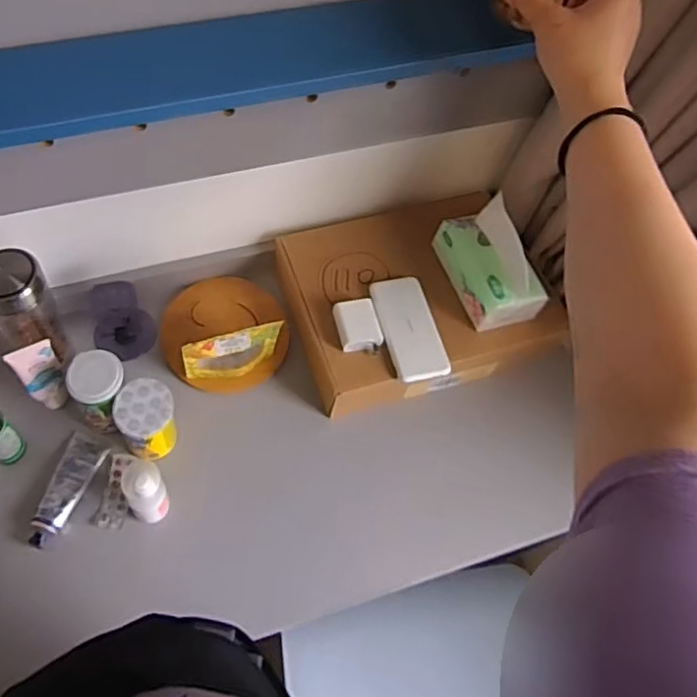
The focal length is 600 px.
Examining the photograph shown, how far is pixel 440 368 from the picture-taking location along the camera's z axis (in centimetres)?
83.9

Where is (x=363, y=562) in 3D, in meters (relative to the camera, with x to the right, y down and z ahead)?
(0.010, 0.299, 0.980)

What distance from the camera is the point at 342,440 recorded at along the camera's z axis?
3.137 feet

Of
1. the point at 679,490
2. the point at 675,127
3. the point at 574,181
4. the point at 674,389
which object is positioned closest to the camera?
the point at 679,490

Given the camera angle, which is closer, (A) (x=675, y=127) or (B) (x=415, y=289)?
(A) (x=675, y=127)

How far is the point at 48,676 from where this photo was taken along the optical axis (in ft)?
1.656

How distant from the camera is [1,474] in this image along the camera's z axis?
77.4 cm

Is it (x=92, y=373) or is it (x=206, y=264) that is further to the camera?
(x=206, y=264)

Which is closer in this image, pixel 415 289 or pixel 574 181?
pixel 574 181

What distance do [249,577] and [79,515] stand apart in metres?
0.272

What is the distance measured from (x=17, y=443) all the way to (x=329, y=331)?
1.395 feet

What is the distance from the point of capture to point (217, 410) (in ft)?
2.895

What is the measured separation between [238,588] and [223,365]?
1.049 ft

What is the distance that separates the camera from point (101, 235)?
2.723ft

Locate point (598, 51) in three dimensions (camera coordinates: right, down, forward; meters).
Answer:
(0.183, -0.222, 0.444)

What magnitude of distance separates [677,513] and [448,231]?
1.972 ft

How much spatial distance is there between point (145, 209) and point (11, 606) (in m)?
0.525

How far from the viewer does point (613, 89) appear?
45.3 cm

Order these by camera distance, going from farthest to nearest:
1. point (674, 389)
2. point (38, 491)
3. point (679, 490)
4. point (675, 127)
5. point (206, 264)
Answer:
point (206, 264) > point (38, 491) > point (675, 127) > point (674, 389) > point (679, 490)

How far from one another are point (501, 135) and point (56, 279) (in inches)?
27.51

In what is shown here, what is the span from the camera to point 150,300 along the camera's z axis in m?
0.884

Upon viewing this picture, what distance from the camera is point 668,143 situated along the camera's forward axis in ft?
2.241

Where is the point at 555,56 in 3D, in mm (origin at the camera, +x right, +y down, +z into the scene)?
(161, -230, 464)
